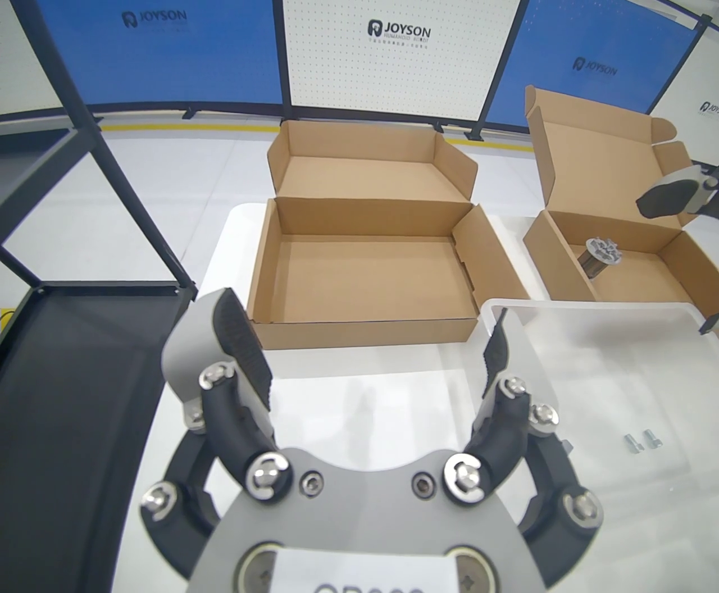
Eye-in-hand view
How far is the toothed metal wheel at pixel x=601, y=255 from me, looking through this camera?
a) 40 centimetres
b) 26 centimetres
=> a) 40 centimetres
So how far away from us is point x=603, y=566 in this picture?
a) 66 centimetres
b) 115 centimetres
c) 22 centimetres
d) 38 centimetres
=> c) 22 centimetres
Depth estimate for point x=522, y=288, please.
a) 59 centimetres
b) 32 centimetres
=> b) 32 centimetres
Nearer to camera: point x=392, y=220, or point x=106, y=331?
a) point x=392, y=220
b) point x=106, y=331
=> a) point x=392, y=220
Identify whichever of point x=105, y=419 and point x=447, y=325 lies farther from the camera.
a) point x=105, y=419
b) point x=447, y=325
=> a) point x=105, y=419
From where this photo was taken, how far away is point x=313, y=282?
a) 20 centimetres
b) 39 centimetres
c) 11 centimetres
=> b) 39 centimetres
